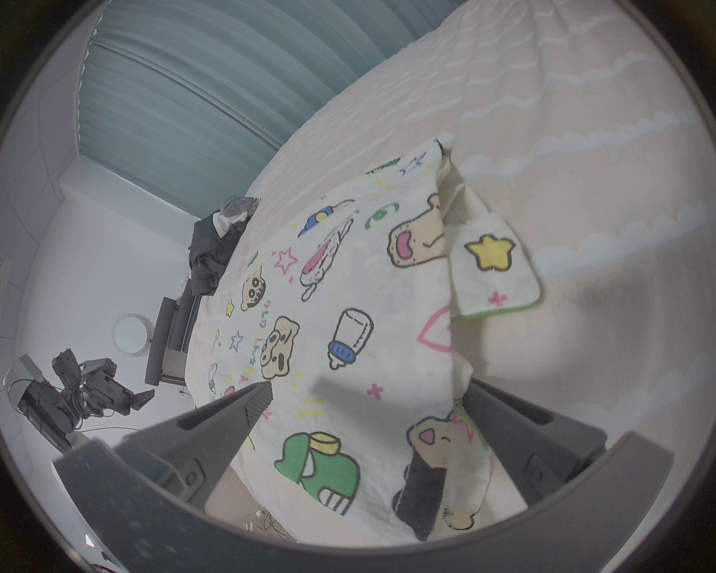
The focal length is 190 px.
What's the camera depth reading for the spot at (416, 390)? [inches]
I'd say 3.0 inches.
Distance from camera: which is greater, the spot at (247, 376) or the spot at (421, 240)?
That's the spot at (247, 376).
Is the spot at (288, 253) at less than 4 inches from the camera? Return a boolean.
False
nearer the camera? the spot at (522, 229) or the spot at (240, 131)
The spot at (522, 229) is the nearer one.
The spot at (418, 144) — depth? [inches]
It's about 6.6 inches away.
